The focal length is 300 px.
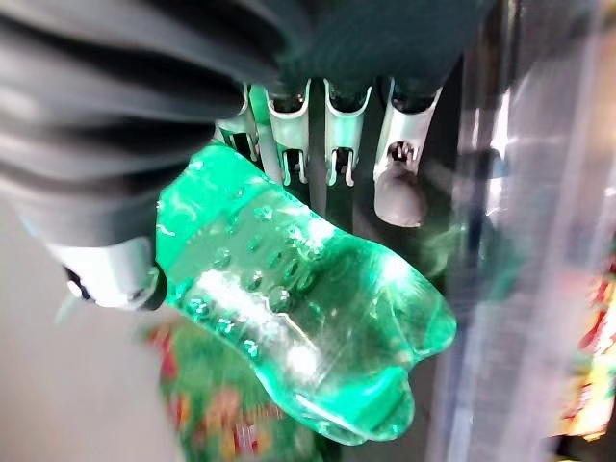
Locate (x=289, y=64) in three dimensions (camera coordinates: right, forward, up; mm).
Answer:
(-1, 68, 40)

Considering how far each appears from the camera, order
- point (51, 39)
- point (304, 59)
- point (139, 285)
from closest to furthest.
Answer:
point (51, 39) → point (304, 59) → point (139, 285)

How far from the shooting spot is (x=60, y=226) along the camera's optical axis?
0.219 feet

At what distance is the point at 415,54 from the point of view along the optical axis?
0.069 metres

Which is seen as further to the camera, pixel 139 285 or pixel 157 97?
pixel 139 285

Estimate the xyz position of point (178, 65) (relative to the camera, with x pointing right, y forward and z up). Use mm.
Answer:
(-19, 51, 30)

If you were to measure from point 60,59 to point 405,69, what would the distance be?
7.0cm

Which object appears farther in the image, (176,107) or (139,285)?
(139,285)

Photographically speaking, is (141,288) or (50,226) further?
(141,288)

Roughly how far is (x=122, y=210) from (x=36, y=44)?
0.032 meters

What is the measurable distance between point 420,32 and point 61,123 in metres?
0.070

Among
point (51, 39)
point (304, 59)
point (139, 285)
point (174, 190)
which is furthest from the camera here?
point (174, 190)

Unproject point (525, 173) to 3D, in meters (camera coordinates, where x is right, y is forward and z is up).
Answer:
(0.154, 0.203, 0.048)

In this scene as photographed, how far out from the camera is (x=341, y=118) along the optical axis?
127 millimetres

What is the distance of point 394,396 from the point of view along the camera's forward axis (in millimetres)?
113

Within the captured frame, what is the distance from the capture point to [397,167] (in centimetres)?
13.5

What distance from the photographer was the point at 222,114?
0.064 meters

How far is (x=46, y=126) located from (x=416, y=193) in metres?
0.129

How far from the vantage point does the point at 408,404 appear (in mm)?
116

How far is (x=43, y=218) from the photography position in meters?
0.065

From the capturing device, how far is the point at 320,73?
0.073 meters

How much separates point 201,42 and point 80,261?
0.208 ft
